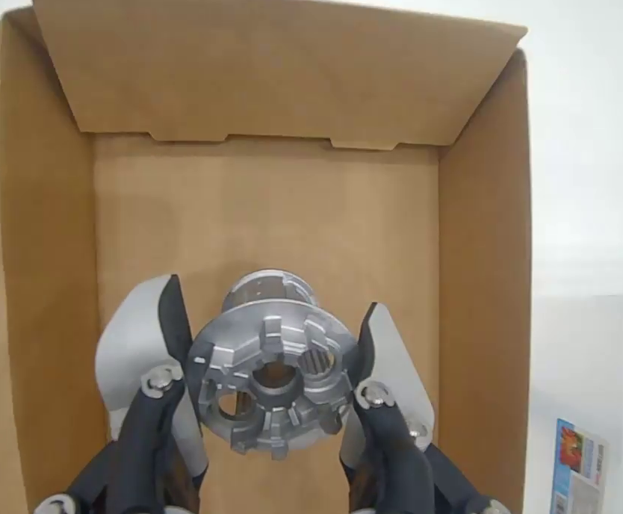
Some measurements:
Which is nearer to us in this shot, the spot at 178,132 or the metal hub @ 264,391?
the metal hub @ 264,391
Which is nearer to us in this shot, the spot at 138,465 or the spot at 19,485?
the spot at 138,465
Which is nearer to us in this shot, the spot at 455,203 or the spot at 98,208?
the spot at 98,208
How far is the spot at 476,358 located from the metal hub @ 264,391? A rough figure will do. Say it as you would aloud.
six inches
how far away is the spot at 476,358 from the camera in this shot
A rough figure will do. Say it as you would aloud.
eight inches
